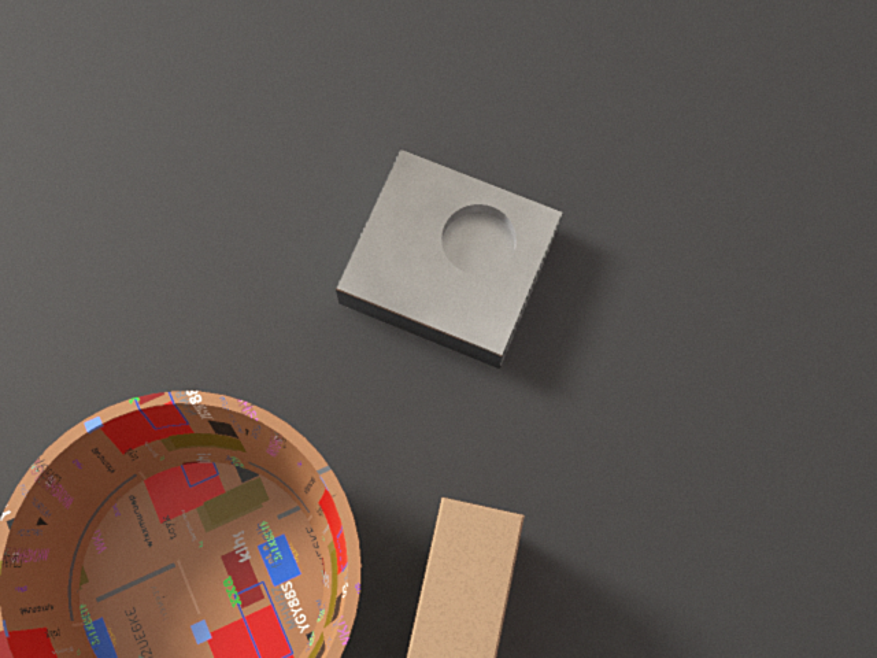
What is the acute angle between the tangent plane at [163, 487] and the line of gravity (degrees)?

90 deg

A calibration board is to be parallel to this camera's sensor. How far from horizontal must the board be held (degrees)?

16 deg

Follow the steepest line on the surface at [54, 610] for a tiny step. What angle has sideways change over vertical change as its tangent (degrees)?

16 deg

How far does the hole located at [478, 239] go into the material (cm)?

0.9cm

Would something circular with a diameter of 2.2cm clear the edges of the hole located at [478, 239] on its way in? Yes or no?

yes

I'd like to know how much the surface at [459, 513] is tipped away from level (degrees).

0 deg

